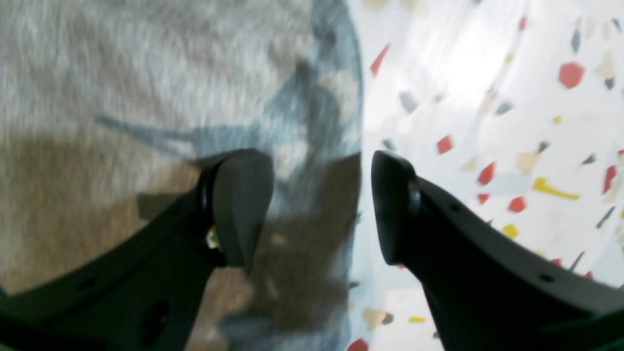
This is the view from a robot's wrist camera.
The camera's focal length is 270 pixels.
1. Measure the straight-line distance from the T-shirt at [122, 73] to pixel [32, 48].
2.9 centimetres
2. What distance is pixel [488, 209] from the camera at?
14.0 centimetres
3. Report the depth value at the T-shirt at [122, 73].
9.9 centimetres
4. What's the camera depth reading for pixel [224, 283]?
12.8 centimetres
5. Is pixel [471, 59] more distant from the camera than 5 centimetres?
yes
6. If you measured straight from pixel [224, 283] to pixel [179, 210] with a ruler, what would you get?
6.5 centimetres
